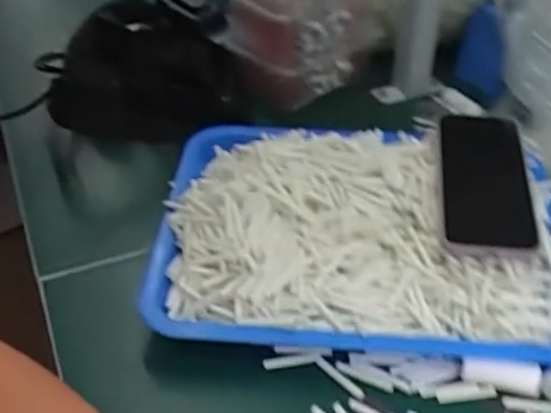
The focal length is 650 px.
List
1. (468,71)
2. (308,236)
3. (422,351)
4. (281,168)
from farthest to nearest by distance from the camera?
1. (468,71)
2. (281,168)
3. (308,236)
4. (422,351)

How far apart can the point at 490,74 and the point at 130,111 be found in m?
0.380

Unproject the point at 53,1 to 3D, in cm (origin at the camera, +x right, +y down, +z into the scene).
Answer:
(-37.4, -34.7, 110.0)

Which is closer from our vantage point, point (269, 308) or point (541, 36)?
point (269, 308)

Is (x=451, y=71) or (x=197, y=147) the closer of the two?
(x=197, y=147)

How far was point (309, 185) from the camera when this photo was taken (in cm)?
53.4

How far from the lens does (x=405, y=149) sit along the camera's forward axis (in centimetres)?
56.6

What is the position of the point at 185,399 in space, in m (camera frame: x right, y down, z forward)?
(-0.064, 0.138, 0.469)

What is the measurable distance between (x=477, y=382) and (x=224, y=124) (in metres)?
0.325

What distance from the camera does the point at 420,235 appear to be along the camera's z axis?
20.53 inches

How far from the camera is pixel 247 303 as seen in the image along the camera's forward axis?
0.458 metres

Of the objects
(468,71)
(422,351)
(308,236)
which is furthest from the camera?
(468,71)

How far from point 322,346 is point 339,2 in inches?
14.27

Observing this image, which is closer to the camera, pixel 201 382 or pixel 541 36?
pixel 201 382

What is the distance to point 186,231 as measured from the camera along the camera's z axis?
0.503 meters

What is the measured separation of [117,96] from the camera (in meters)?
0.655

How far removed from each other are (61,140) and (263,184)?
0.723ft

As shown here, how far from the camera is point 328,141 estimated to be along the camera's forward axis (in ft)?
1.849

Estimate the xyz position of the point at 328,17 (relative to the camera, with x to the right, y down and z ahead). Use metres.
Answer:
(0.053, -0.189, 0.641)

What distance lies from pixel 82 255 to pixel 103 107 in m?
0.178

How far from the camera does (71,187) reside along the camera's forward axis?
612mm

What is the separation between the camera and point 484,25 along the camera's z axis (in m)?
0.674

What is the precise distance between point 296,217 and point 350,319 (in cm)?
9.1
